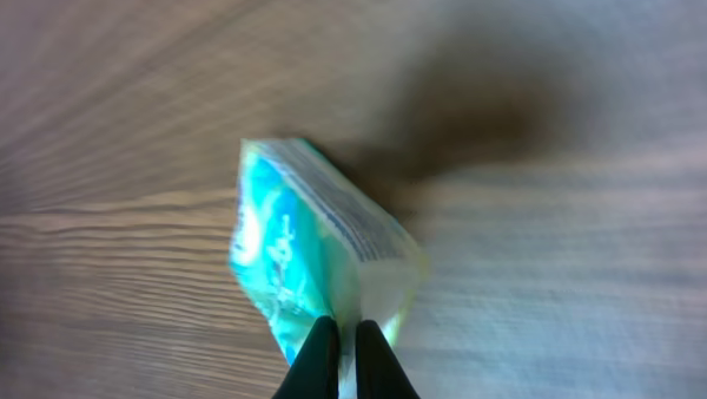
How far does the camera sit from point x=315, y=78, in centimeters? Format: JSON
=> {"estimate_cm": 13.9}
What distance separates point x=259, y=76 from the camera, in centimeters? Format: JSON
=> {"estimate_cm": 14.7}
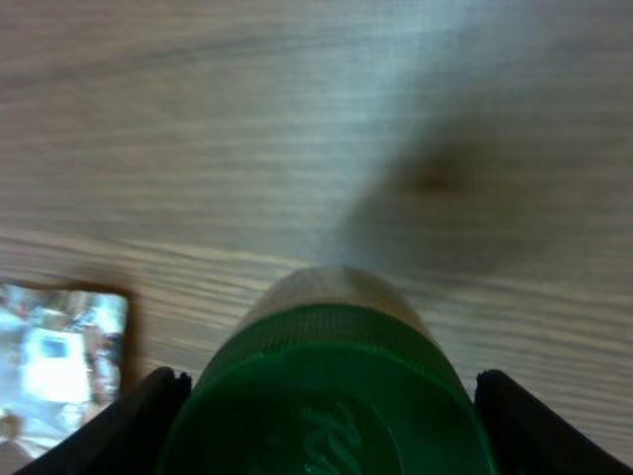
How far does the camera sit from point x=253, y=135, in centimeters? Format: JSON
=> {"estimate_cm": 22.1}
What distance separates point x=513, y=421 from the camera, in centimeters? Format: JSON
=> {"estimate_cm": 7.3}
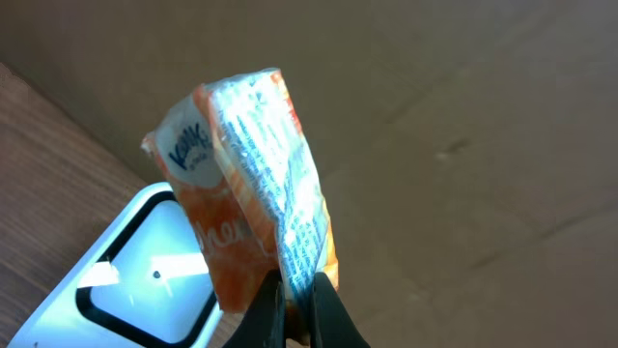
How far does the camera sit from point x=581, y=312, in centimeters? Format: JSON
=> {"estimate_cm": 25.2}
What distance separates point x=415, y=81 from the camera, in centimeters? Format: JSON
=> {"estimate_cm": 20.6}
